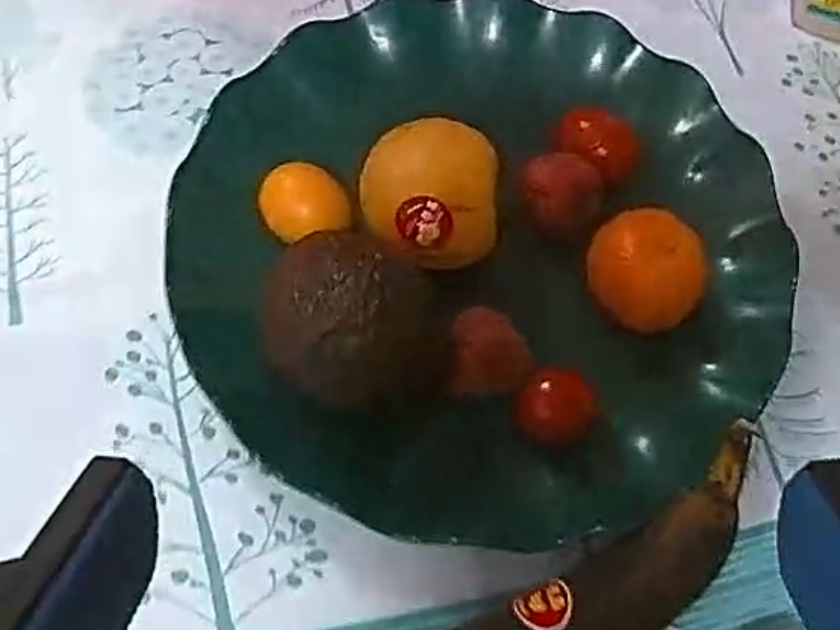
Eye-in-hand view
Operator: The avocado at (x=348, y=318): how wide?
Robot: Around 5.6 centimeters, I'd say.
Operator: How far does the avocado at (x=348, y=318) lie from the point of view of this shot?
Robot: The depth is 28.4 centimeters.
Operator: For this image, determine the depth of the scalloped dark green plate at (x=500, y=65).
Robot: The scalloped dark green plate at (x=500, y=65) sits about 40.4 centimeters away.
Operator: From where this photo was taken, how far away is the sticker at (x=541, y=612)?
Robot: About 27.0 centimeters from the camera.
